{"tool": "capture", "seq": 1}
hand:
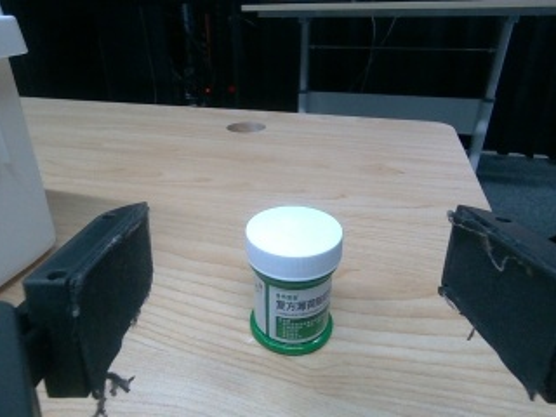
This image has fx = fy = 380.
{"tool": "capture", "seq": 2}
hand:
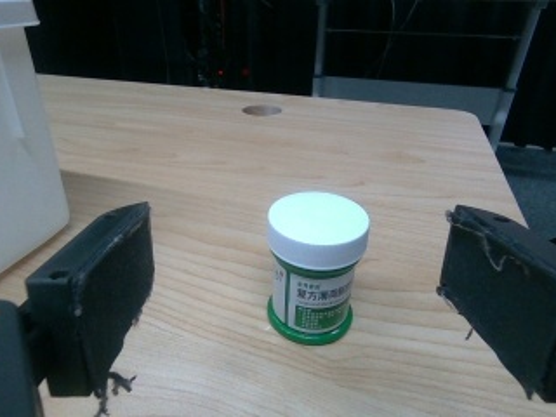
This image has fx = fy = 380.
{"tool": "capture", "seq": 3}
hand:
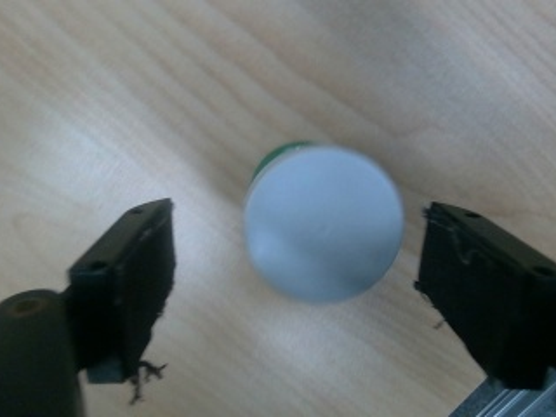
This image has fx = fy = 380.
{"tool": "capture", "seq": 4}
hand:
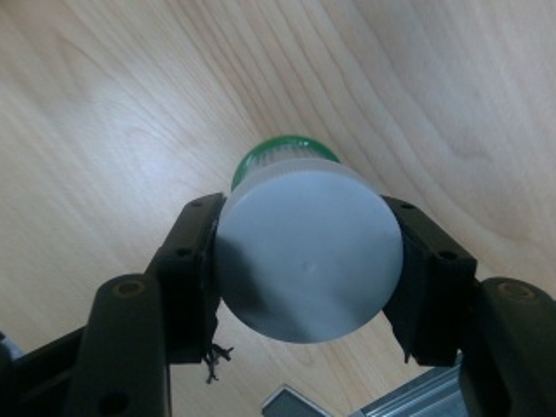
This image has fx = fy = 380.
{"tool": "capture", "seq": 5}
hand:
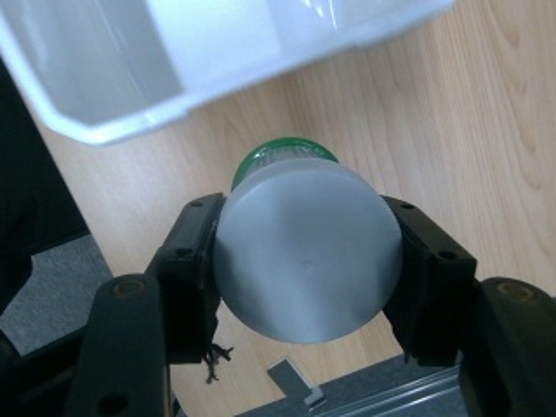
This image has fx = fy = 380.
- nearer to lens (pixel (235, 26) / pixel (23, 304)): Pixel (235, 26).
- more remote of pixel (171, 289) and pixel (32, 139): Pixel (32, 139).
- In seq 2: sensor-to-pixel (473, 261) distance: 3 in.
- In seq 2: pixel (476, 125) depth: 17 in.
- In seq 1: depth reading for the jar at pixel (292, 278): 6 in.
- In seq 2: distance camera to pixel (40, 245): 9 in.
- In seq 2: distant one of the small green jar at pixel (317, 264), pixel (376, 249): Pixel (376, 249).
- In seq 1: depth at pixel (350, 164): 15 in.
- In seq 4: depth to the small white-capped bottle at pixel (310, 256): 3 in.
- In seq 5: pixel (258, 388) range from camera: 13 in.
